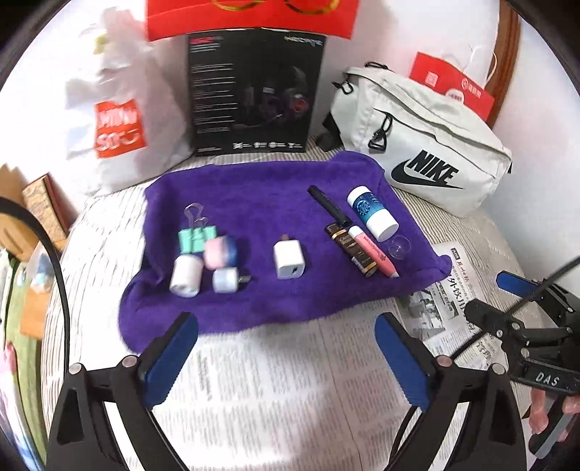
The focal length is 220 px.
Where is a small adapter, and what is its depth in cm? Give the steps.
Location: (227, 280)
Edge pixels: (212, 280), (250, 280)
Span in pixels = 250 - 212 = 38 px
Actual span ~ 3.7 cm
Depth = focal length * actual span / span in pixels = 220 * 3.7 / 38 = 21.4 cm
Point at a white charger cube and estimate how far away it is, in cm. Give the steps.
Location: (288, 260)
Edge pixels: (286, 240), (292, 278)
Span in pixels = sqrt((292 - 286)**2 + (278 - 240)**2) = 38 px
Actual span ~ 4.0 cm
Depth = focal length * actual span / span in pixels = 220 * 4.0 / 38 = 23.2 cm
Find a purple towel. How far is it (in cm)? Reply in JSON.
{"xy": [253, 195], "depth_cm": 30.2}
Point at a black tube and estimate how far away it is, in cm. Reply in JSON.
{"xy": [330, 204], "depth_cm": 29.2}
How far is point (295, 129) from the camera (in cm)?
35.3
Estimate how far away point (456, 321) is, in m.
0.22
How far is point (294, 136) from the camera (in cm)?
36.5
